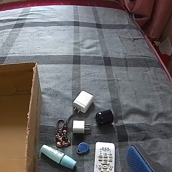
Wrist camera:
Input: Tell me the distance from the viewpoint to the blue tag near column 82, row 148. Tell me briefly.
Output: That's 14.2 inches.
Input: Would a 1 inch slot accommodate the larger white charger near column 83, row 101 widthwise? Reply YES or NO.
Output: NO
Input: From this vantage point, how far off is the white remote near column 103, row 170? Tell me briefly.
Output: I'd estimate 12.4 inches.
